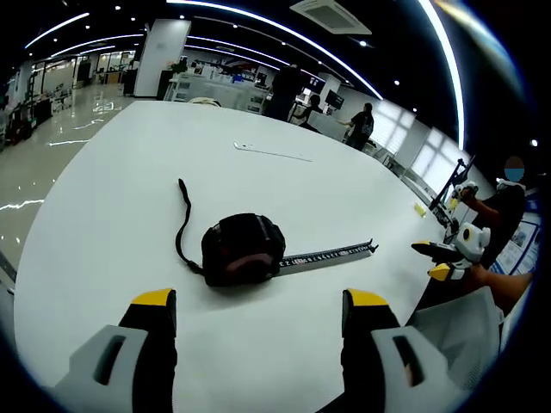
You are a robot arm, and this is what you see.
[INFO] the spot at column 261, row 103 to the spot at column 329, row 231 depth separation: 243.5 cm
[INFO] the spot at column 245, row 152 camera range: 49.4 cm
[INFO] the spot at column 409, row 265 camera range: 36.8 cm
[INFO] deeper object, the spot at column 141, row 238 vs the spot at column 254, row 199: the spot at column 254, row 199
[INFO] lens-to-spot at column 161, row 305 distance: 7.5 cm
